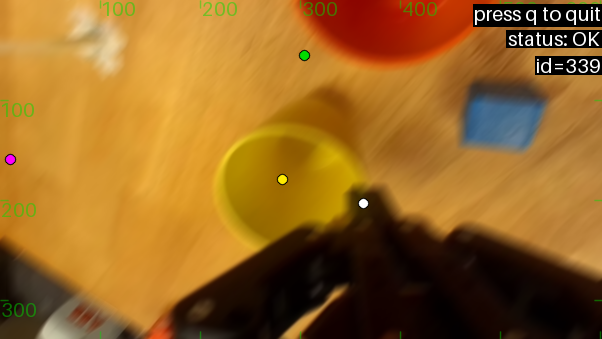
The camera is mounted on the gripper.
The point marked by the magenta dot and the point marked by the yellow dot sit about 37.2 centimetres from each other.
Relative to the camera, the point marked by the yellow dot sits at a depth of 22.5 centimetres.
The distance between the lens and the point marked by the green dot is 22.9 centimetres.
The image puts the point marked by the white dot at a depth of 15.0 centimetres.
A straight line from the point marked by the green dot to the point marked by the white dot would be 12.3 centimetres long.
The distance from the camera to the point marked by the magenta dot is 40.2 centimetres.
